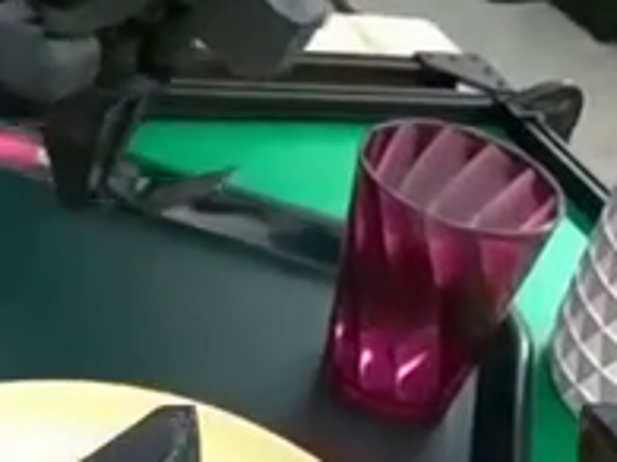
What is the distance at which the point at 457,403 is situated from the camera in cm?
47.7

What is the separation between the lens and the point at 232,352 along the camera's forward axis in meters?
0.472

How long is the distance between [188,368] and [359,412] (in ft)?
0.257

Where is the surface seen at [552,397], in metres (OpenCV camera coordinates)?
(0.119, 0.081, 0.503)

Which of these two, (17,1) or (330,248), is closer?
(17,1)

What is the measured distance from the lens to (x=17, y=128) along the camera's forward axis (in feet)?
1.851

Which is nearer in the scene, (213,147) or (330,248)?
(330,248)

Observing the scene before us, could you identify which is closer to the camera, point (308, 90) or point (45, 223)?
point (45, 223)

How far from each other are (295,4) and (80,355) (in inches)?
6.95

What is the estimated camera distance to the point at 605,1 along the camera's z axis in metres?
3.394

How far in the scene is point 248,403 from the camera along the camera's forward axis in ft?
1.464

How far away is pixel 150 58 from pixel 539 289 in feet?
0.913

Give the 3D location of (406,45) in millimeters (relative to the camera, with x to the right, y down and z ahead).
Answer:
(76, -143, 813)

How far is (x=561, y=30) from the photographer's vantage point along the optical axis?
340.4cm

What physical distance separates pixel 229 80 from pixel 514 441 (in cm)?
33.5

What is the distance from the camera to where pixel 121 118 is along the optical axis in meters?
0.427

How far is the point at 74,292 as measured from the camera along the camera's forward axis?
481 millimetres

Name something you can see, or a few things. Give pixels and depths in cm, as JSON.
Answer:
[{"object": "cup", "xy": [425, 267], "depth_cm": 41.5}]
